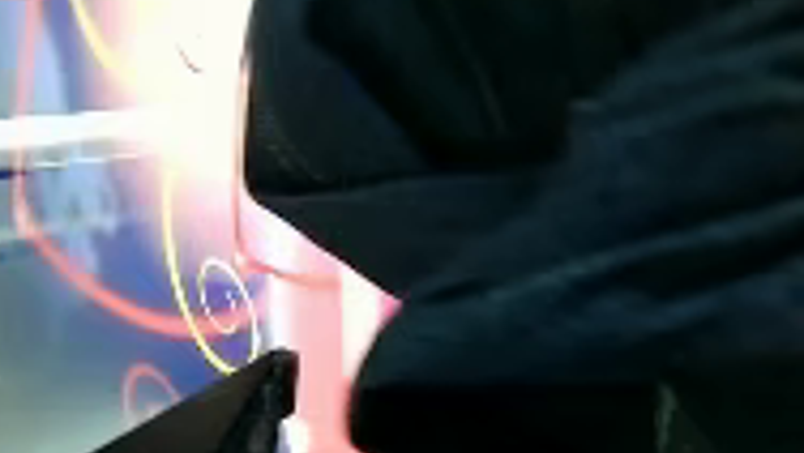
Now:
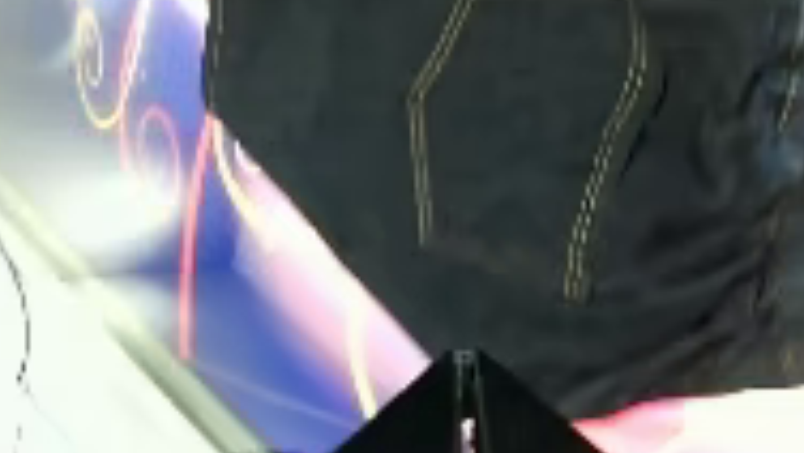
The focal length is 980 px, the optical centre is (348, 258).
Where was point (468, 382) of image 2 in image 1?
on the gripper
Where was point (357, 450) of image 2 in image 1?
on the gripper
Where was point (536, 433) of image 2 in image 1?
on the gripper
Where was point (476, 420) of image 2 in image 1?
on the gripper
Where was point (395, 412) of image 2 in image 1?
on the gripper
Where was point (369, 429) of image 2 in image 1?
on the gripper
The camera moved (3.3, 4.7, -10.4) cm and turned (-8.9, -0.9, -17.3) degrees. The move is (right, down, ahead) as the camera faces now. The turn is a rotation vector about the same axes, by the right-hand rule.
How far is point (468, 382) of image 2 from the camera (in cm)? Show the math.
Same point in image 1: it moves with the camera, so can't triangulate
Estimated depth ≈ 14.9 cm
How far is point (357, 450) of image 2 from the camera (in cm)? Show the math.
Same point in image 1: it moves with the camera, so can't triangulate
Estimated depth ≈ 12.3 cm
